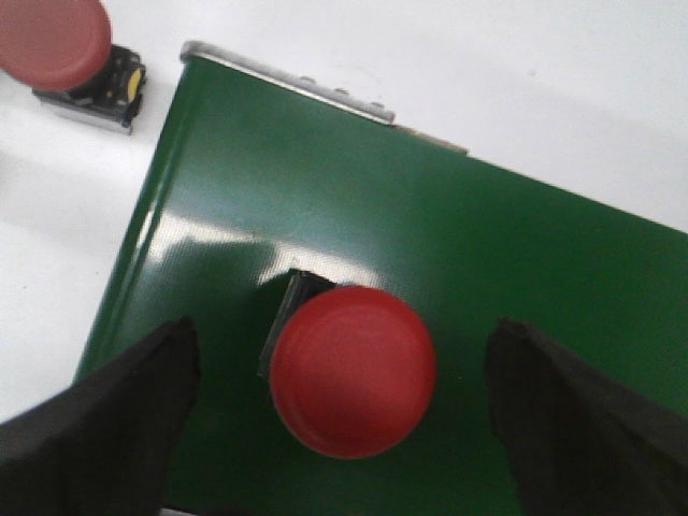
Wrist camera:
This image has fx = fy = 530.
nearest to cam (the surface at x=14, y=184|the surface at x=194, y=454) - The surface at x=194, y=454.
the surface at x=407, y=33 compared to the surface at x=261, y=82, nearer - The surface at x=261, y=82.
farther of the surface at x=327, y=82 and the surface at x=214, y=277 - The surface at x=327, y=82.
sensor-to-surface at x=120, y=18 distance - 24.8cm.
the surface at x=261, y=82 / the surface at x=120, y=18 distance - 10.6cm.
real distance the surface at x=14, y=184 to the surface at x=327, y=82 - 15.1cm.
